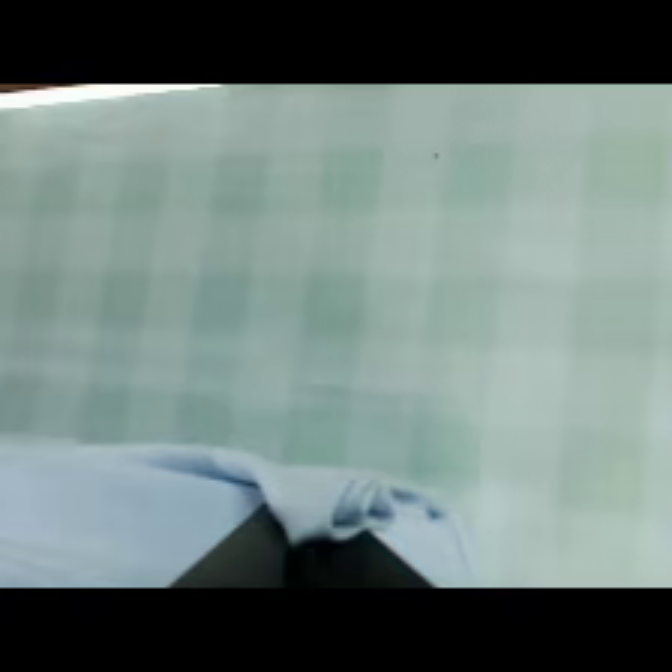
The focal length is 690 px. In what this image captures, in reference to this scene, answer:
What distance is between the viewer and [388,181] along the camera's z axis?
1.431 ft

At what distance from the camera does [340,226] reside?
0.442 m

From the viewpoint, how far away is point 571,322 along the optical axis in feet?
1.263

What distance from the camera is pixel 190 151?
490 mm

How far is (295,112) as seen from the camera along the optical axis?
1.527 ft

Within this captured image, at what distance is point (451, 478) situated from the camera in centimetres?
39.5

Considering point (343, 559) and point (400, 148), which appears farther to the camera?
point (400, 148)

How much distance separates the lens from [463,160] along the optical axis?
1.382ft

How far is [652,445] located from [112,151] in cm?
41.0

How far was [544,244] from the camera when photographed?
397 millimetres

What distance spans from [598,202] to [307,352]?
0.622 ft

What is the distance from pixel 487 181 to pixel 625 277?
0.097 metres

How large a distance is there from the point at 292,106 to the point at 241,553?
1.278ft

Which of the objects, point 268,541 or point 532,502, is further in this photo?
point 532,502

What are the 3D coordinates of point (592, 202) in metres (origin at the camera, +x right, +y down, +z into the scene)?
(0.171, -0.097, 0.391)

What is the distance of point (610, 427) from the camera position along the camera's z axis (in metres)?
0.370

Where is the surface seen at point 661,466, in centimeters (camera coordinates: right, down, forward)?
(19.2, 4.9, 35.9)

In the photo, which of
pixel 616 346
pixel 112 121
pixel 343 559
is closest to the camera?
pixel 343 559

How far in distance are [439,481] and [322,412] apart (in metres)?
0.083

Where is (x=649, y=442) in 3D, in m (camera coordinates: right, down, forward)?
(0.188, 0.036, 0.363)

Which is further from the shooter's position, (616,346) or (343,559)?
(616,346)

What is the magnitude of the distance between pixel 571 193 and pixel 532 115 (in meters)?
0.055

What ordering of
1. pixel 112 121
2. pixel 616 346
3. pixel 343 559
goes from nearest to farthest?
pixel 343 559, pixel 616 346, pixel 112 121
